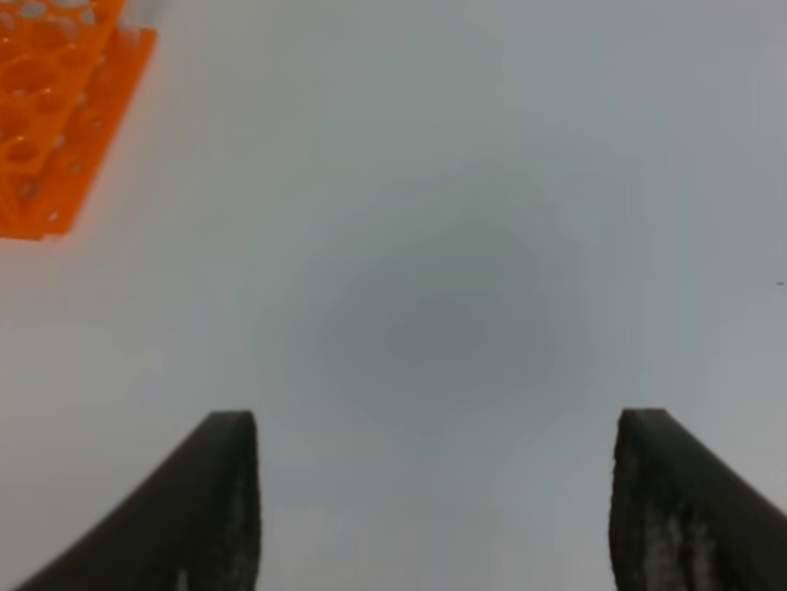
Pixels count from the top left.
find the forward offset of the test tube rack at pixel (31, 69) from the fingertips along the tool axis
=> 36.6 cm
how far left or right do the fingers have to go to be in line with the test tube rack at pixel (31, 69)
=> 17.8 cm to the left
